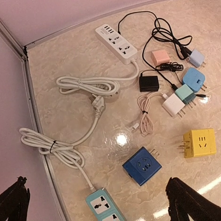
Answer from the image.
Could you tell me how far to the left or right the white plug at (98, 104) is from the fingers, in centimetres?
0.9 centimeters right
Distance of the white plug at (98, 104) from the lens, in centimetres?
approximately 40.7 centimeters
